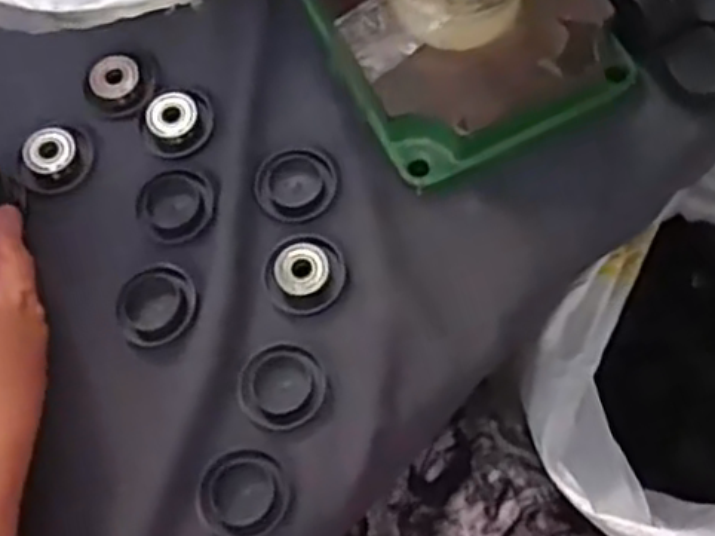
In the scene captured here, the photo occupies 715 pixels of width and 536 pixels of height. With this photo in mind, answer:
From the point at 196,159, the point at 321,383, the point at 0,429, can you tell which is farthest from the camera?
the point at 196,159

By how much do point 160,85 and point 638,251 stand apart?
0.339 m

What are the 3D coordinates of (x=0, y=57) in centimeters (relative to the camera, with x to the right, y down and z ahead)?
(-16.2, -9.6, 43.8)

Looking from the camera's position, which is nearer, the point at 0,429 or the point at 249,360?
the point at 0,429

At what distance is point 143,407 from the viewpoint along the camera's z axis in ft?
1.250

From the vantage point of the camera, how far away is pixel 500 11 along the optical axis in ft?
1.239

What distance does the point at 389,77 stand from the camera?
1.269 feet

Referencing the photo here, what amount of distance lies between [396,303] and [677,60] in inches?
6.49

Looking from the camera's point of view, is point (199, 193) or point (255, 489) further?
point (199, 193)

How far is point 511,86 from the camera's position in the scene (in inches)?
15.15

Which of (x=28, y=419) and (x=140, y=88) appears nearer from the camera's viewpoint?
(x=28, y=419)

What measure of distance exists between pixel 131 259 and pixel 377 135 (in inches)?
4.55

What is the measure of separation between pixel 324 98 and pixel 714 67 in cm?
17.5

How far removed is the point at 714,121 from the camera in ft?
1.419

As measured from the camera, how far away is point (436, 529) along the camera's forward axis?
430 mm

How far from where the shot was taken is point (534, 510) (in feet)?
1.406

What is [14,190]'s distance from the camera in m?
0.417

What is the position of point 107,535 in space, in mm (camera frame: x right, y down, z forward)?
(-91, 97, 361)

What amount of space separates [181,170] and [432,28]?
0.124 m

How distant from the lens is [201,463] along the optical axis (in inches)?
14.53

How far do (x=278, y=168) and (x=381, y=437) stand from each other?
12.2 centimetres

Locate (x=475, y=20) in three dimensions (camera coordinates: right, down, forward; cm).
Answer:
(4.8, -10.1, 37.6)

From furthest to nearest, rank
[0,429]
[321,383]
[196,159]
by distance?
[196,159]
[321,383]
[0,429]
